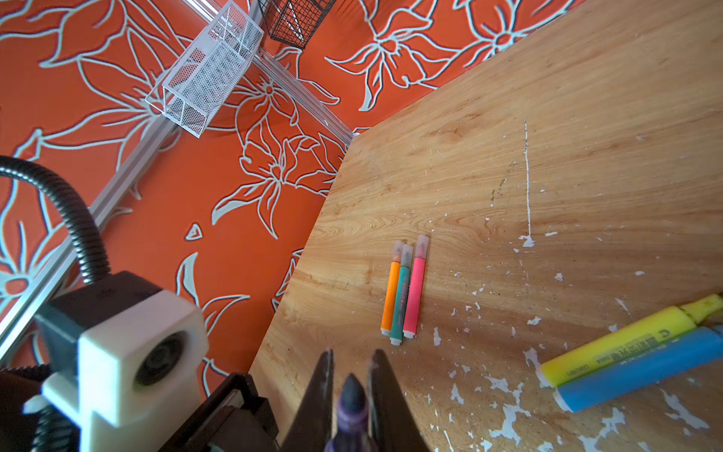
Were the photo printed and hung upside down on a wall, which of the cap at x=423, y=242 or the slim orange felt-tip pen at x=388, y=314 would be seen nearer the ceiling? The slim orange felt-tip pen.
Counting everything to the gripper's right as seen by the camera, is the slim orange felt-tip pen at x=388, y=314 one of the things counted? Yes.
